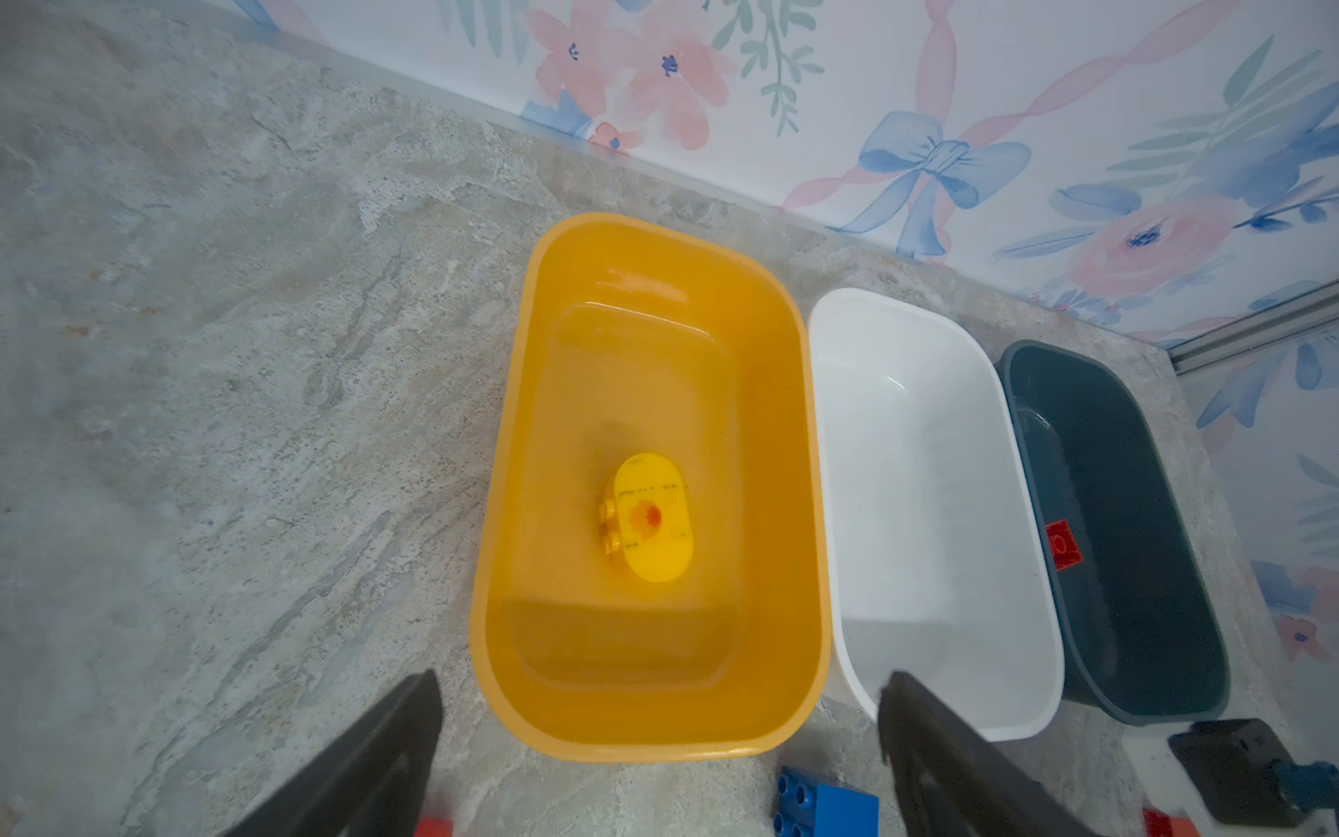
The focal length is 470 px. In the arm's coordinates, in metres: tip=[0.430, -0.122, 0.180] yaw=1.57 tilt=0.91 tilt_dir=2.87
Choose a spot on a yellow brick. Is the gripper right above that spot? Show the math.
Yellow brick: at (653, 517)
Spot straight below the gripper: (547, 665)
Offset right in the image ≈ 0.044 m
Offset up in the image ≈ 0.065 m
Image right, in the arm's axes = (cos(yaw), sin(yaw)) = (cos(1.57), sin(1.57)) = (0.001, 1.000)
Image up, in the arm's axes = (-sin(yaw), cos(yaw)) = (-1.000, 0.001)
Move = offset right × image right + offset up × image up = 0.044 × (0.001, 1.000) + 0.065 × (-1.000, 0.001) = (-0.065, 0.044) m
Goal = tip + move = (0.430, -0.122) + (-0.065, 0.044) = (0.365, -0.078) m
Length of the move = √((-0.065)² + 0.044²) = 0.078 m
Lined up (within 0.02 m)? 0.078 ≥ 0.02, so no
